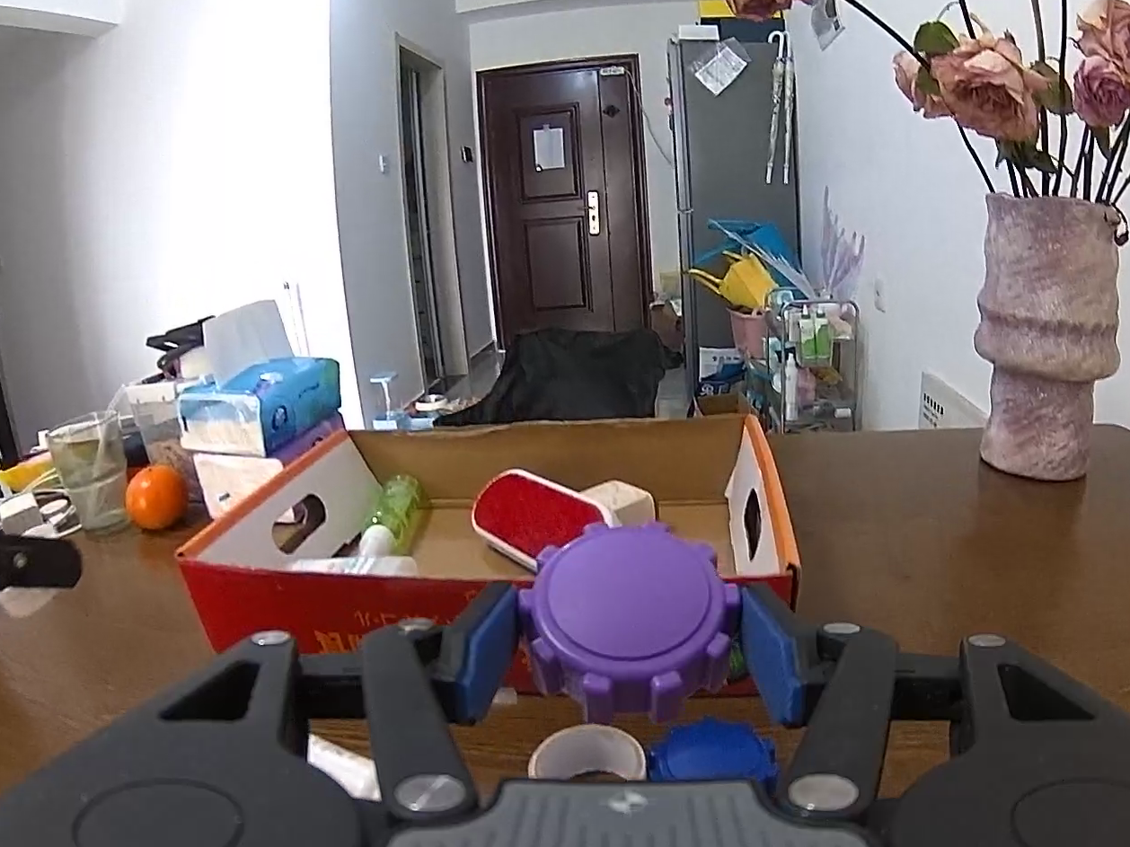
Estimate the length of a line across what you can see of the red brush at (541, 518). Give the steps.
True size ≈ 5.6 cm
Opposite edges: (519, 563), (558, 485)
Size in pixels = √((558 − 519)² + (563 − 485)²) = 87 px
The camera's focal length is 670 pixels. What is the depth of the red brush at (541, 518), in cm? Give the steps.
Distance from the camera = focal length × true size ÷ size in pixels = 670 × 5.6 ÷ 87 = 43.1 cm
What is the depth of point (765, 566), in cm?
32.4
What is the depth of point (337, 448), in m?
0.49
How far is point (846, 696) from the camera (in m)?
0.08
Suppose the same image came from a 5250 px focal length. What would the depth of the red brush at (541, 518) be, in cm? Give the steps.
Distance from the camera = focal length × true size ÷ size in pixels = 5250 × 5.6 ÷ 87 = 337.9 cm
